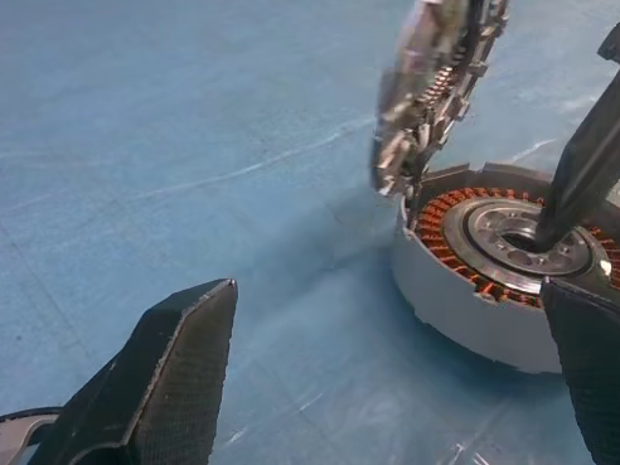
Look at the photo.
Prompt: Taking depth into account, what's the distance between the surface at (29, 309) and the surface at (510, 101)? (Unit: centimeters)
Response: The distance is about 27.4 cm.

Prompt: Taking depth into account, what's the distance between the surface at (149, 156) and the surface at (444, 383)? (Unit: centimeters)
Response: The distance is about 16.4 cm.

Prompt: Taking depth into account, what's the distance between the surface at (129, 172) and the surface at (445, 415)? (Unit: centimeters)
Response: The distance is about 16.8 cm.

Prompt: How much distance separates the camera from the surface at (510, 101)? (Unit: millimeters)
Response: Its depth is about 300 mm.

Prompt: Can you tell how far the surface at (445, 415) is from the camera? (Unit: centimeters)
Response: I'd say 16.0 cm.

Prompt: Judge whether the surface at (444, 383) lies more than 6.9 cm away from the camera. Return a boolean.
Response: True

